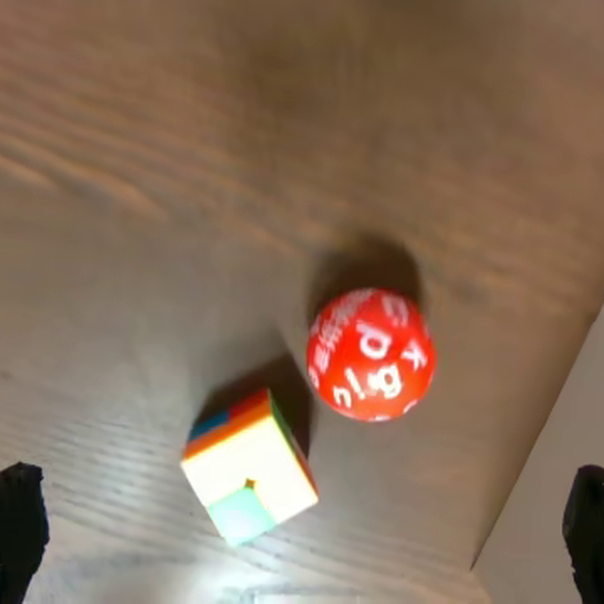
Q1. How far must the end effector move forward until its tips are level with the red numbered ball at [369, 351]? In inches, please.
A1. About 5.5 in.

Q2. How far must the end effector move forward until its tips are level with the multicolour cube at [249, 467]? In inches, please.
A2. About 4.9 in.

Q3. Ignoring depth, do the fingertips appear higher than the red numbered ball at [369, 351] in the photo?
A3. No.

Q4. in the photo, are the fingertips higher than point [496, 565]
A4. Yes.

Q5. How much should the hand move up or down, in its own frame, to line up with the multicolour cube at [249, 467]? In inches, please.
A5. Down 4.3 in.

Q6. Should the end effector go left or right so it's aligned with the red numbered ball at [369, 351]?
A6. Right.

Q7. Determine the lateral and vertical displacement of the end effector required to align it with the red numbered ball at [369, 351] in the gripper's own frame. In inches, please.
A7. Right 1.3 in / down 2.1 in.

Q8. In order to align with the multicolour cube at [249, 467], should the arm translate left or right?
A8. Left.

